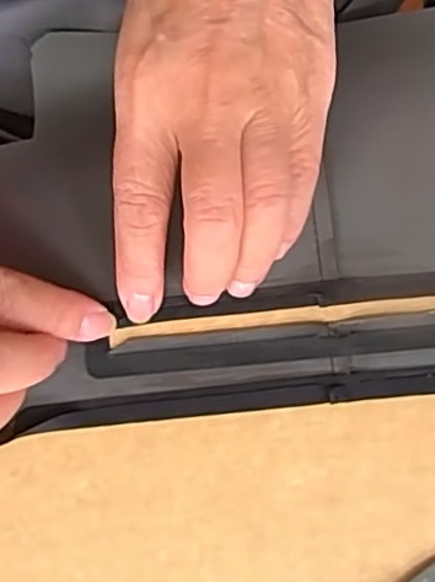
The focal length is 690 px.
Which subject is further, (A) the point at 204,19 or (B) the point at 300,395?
(B) the point at 300,395

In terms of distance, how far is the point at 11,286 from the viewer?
241mm

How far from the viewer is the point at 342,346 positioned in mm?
258

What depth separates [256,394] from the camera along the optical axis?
0.26m

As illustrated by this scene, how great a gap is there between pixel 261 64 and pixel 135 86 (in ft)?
0.14

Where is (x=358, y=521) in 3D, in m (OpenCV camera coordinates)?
(0.051, 0.082, 0.249)

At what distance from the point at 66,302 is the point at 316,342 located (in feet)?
0.30

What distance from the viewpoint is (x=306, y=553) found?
9.80 inches

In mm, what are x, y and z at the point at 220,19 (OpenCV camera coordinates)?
(1, -87, 218)

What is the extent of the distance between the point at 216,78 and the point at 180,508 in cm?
15.3

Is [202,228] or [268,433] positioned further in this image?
[268,433]

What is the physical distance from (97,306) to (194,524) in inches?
3.41

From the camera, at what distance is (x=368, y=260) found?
0.26 metres

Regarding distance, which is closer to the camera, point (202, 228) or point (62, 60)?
point (202, 228)

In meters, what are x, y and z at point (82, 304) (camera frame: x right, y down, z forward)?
(-0.048, 0.004, 0.257)

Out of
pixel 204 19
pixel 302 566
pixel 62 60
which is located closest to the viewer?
pixel 204 19

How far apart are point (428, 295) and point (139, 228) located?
11.2 cm

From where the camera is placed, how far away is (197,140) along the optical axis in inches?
8.75

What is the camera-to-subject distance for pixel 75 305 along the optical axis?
253mm

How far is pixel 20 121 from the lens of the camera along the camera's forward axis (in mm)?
359

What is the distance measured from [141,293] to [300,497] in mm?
94

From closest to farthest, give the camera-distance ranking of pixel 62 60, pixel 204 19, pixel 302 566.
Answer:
1. pixel 204 19
2. pixel 302 566
3. pixel 62 60

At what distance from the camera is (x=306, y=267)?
0.27 metres
